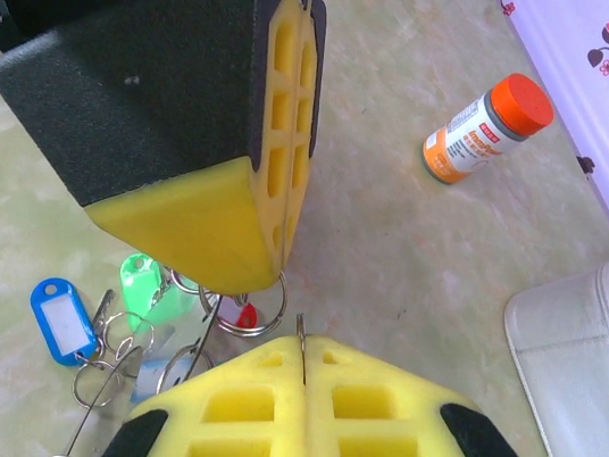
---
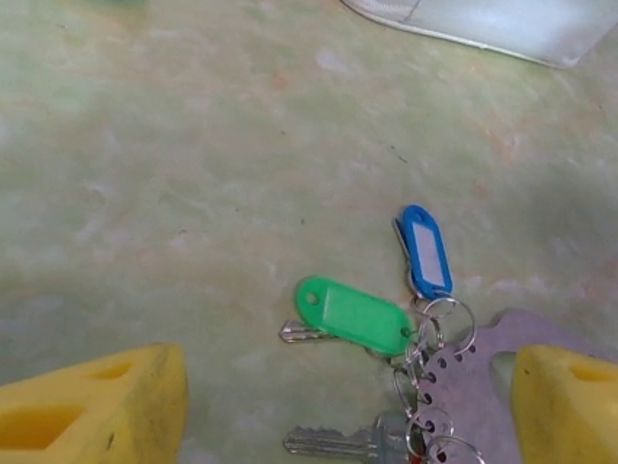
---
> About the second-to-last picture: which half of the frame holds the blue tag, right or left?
Left.
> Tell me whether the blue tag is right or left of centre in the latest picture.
Right.
